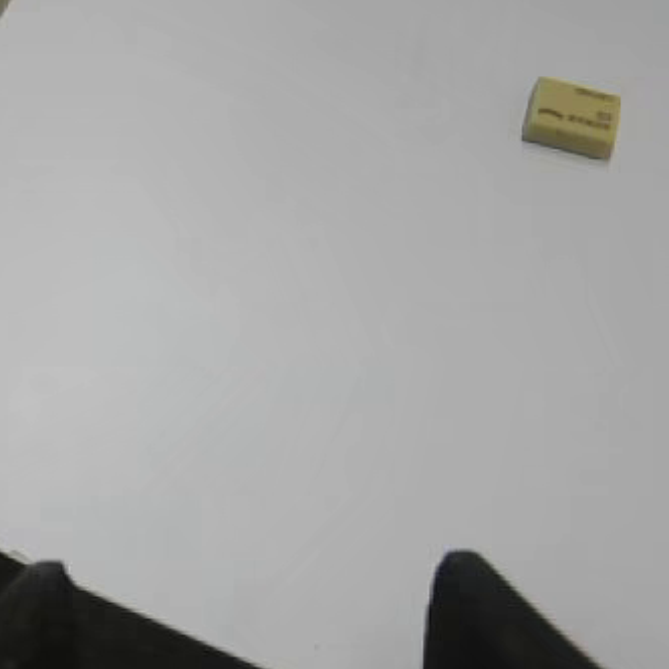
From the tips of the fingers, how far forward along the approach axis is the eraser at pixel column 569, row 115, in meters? 0.273 meters.
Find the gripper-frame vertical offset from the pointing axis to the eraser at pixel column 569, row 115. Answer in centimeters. Up 2.6 centimeters.
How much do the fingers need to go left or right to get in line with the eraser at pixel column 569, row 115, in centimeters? Right 11.7 centimeters.
